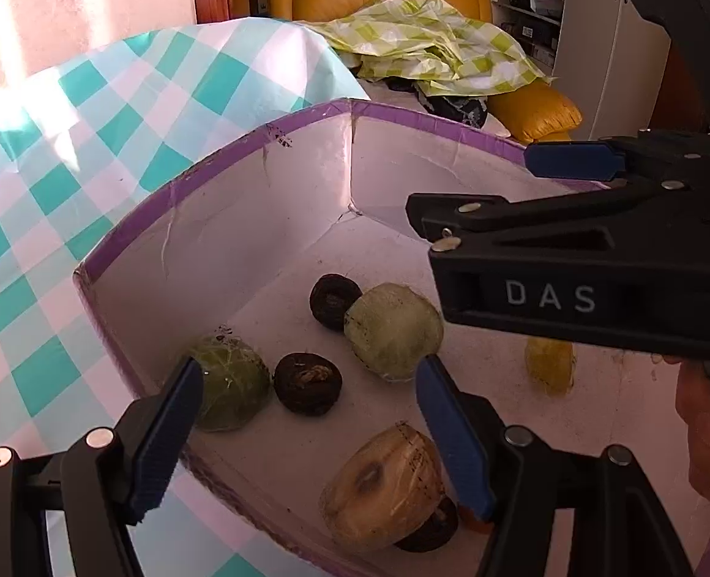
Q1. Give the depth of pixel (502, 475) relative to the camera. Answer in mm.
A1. Roughly 73 mm from the viewpoint.

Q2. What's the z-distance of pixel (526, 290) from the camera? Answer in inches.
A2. 3.1 in.

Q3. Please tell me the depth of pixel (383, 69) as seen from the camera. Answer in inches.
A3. It's about 37.5 in away.

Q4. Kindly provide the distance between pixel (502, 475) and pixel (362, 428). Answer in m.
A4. About 0.155 m.

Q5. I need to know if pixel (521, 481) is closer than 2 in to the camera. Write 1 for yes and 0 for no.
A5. 0

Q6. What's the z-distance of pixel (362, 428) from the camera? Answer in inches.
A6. Around 8.6 in.

